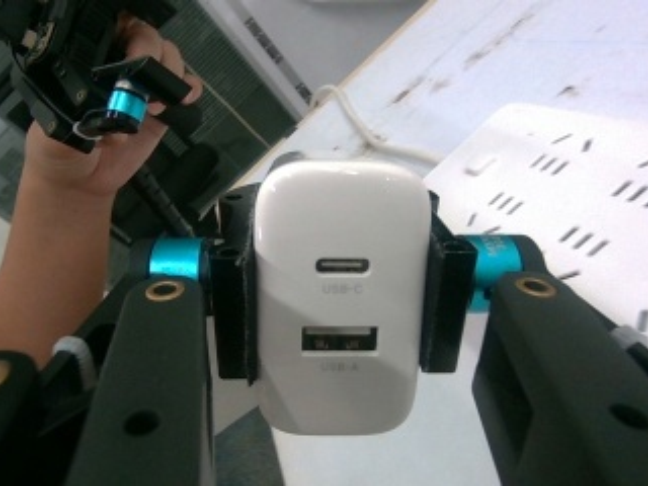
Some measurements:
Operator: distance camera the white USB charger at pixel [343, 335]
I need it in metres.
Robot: about 0.089 m
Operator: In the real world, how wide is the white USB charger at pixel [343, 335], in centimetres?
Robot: about 3.2 cm
